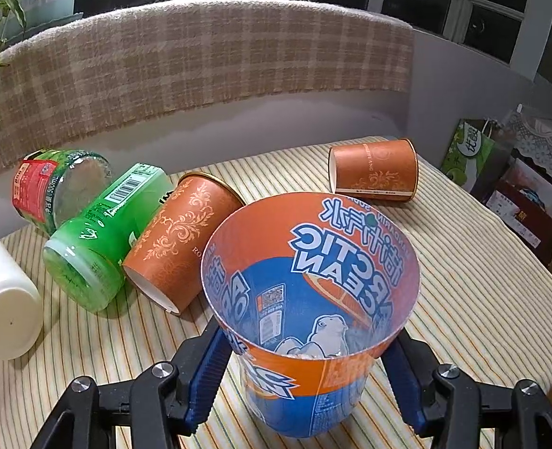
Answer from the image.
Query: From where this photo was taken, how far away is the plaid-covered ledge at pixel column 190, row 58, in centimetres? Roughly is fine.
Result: ~27 cm
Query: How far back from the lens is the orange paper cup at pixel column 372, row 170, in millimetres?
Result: ~271 mm
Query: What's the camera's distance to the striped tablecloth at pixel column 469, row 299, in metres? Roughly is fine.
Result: ~0.22 m
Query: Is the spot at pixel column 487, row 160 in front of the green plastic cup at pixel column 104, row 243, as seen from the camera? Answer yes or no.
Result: no
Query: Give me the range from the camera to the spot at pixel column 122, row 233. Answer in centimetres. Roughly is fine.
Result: ~19 cm
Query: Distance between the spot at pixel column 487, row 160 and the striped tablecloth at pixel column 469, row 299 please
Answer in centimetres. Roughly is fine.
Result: ~54 cm
